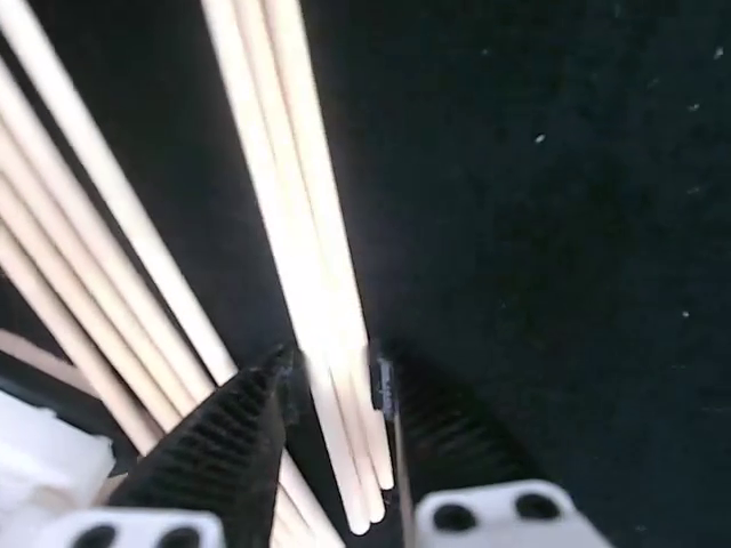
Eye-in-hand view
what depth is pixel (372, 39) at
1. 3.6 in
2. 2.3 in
1
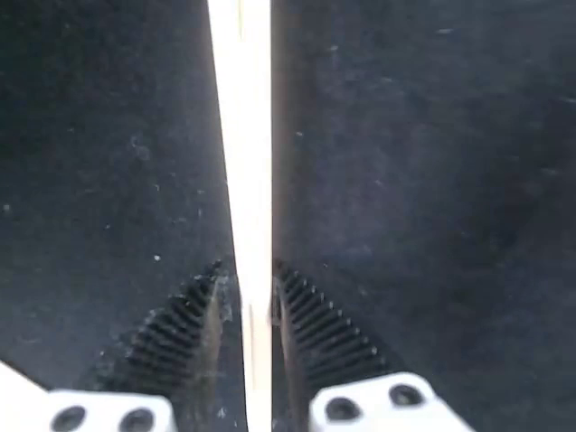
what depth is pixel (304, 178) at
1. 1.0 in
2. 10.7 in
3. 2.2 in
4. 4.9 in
4
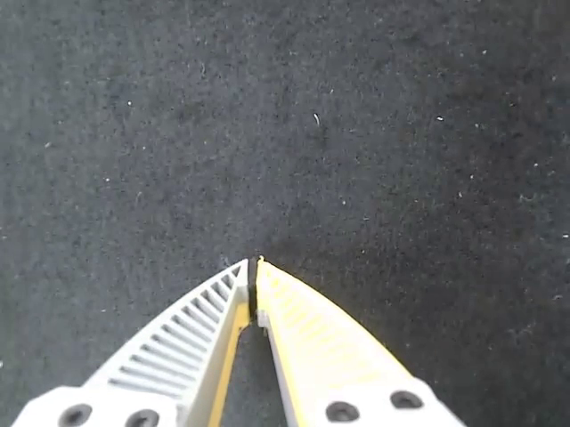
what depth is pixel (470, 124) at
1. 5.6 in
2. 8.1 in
1
